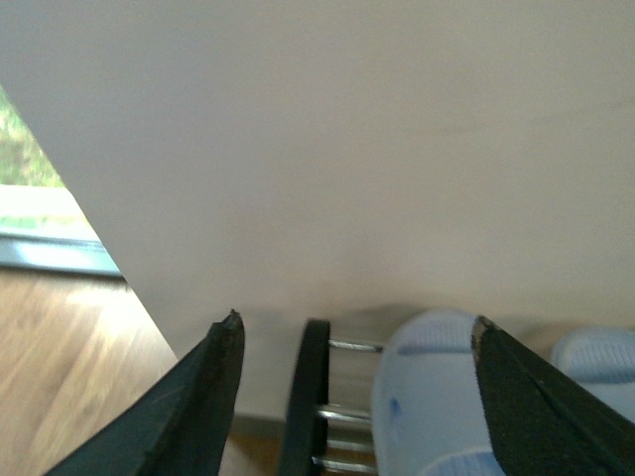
In the real scene, the point at (x=119, y=337) and the point at (x=88, y=178) are separated by 70.3 centimetres, point to point.
In the real scene, the point at (x=140, y=96) and the point at (x=422, y=23) are separated by 16.3 centimetres, point to point.
In the real scene, the point at (x=502, y=197) and the point at (x=210, y=87) are separated by 19.7 centimetres, point to point.
The distance from the camera to the point at (x=140, y=96) comes out to 23.3 centimetres.
Seen from the camera, the point at (x=279, y=149) lies at a depth of 25.1 centimetres.
Along the camera's viewing axis, the point at (x=210, y=87) is 22.4 centimetres out.
